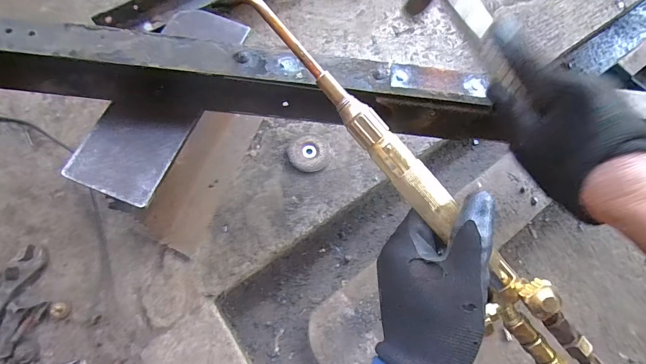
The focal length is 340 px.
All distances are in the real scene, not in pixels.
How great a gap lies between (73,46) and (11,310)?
511mm

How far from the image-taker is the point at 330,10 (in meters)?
0.893

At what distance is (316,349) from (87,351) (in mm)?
414

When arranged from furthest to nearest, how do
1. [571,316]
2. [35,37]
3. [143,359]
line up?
[571,316]
[143,359]
[35,37]

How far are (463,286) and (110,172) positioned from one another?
445 mm

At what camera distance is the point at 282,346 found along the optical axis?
0.732 meters

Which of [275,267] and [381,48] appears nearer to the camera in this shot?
[275,267]

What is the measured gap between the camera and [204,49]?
0.421 m

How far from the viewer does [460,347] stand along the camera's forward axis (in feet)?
0.768

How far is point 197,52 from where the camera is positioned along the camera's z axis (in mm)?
418

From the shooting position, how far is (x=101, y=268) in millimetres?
666

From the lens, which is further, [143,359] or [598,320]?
[598,320]

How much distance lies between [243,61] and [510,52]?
0.947 ft

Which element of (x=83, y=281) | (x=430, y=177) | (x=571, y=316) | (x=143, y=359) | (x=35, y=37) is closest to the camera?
(x=430, y=177)

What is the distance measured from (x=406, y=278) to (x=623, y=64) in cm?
80.8

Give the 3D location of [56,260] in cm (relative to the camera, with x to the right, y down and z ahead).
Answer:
(-52.7, 15.5, 68.1)

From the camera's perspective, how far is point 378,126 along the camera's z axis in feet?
0.863

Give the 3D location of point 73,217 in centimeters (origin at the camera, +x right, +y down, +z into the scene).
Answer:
(-52.1, 7.5, 71.9)

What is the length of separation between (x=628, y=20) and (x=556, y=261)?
0.846 m

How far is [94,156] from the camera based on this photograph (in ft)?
1.515

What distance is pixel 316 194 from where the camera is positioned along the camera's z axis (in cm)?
72.3

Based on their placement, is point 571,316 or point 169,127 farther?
point 571,316

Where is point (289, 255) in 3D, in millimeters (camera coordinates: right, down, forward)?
(-75, 166, 776)
